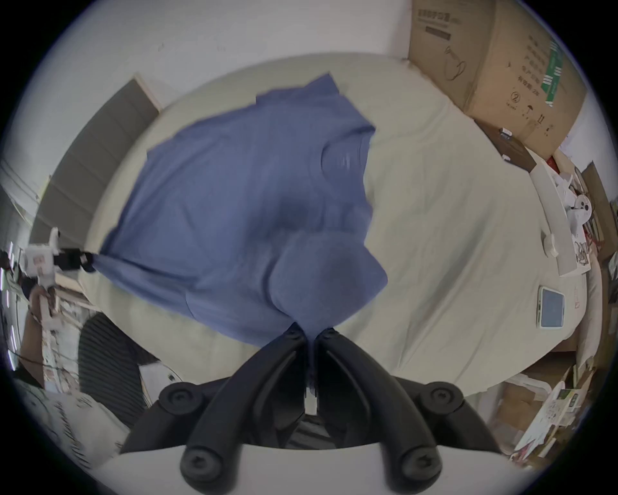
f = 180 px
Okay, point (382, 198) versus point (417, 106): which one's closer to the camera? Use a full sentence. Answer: In the depth comparison of point (382, 198) and point (417, 106), the closer one is point (382, 198).
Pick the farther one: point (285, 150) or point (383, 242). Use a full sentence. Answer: When point (285, 150) and point (383, 242) are compared by camera distance, the farther is point (285, 150).
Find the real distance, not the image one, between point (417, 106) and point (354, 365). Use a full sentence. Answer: Measured point to point, point (417, 106) and point (354, 365) are 51.5 cm apart.
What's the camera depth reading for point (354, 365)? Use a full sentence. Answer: In this image, the depth of point (354, 365) is roughly 6.3 cm.
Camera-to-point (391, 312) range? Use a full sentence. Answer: From where the picture was taken, point (391, 312) is about 18.6 cm away.
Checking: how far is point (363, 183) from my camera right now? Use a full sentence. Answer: Point (363, 183) lies at roughly 24.6 cm from the camera.
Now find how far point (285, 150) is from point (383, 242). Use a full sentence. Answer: Point (383, 242) and point (285, 150) sit about 20.0 cm from each other.
